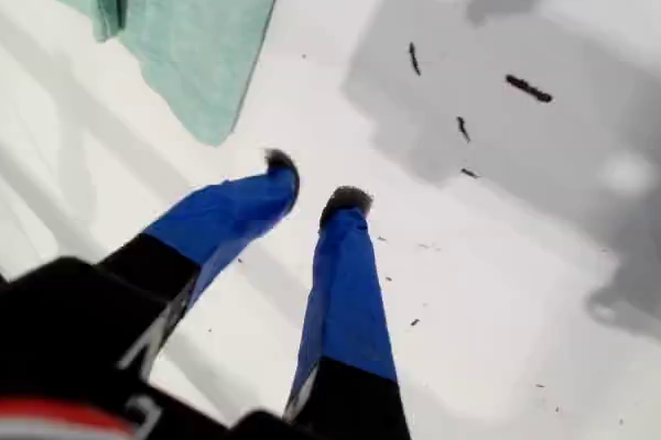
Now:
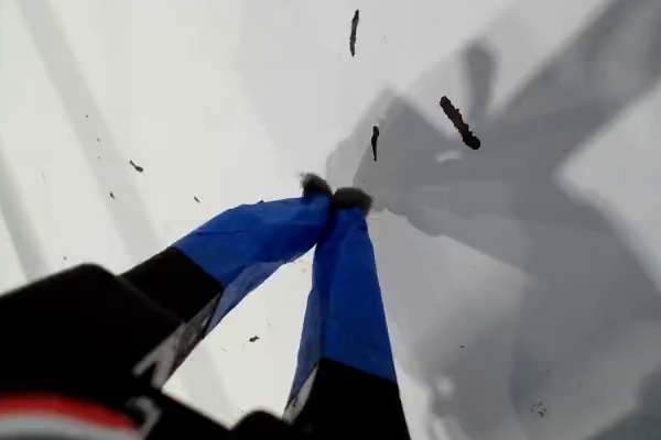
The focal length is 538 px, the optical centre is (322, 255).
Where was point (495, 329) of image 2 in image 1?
[656, 193]
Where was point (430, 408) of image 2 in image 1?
[620, 294]
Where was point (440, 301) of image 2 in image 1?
[598, 194]
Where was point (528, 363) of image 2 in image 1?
out of view
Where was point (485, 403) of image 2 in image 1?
out of view
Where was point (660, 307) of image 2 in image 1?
out of view
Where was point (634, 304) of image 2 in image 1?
out of view
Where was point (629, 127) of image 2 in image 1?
out of view
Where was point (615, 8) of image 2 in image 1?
out of view
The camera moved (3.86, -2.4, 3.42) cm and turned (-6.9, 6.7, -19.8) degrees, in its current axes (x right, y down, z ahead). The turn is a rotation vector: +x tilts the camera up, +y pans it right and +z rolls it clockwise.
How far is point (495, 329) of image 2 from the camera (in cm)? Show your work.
Match in image 1: (656, 193)
Lens distortion: small
With the camera's turn undone = (656, 193) rotated by (6.9, -6.7, 19.8) degrees = (589, 235)
Shift in x = 589 − 495 = 94 px
Pixels from centre = 589 − 322 = 267 px
Depth = (focal length × move right − pixels from centre × move ahead) ÷ shift = (538 × 3.86 − 267 × 3.42) ÷ 94 = (2076.68 − 913.14) ÷ 94 = 1163.54 ÷ 94 = 12.4 cm
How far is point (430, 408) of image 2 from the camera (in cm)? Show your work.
Match in image 1: (620, 294)
Lens distortion: small
With the camera's turn undone = (620, 294) rotated by (6.9, -6.7, 19.8) degrees = (523, 312)
Shift in y = 312 − 408 = -96 px
Pixels from centre = 312 − 255 = 57 px
Depth = (focal length × move down − pixels from centre × move ahead) ÷ shift = (538 × (-2.4) − 57 × 3.42) ÷ (-96) = (-1291.2 − 194.94) ÷ (-96) = -1486.14 ÷ (-96) = 15.5 cm
